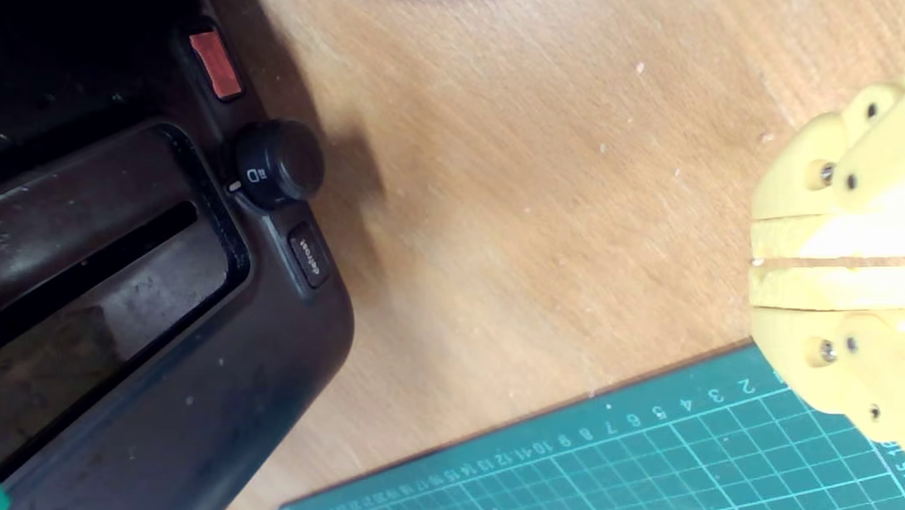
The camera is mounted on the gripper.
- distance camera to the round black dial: 250 mm
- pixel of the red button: (216,63)
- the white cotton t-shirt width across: not in frame
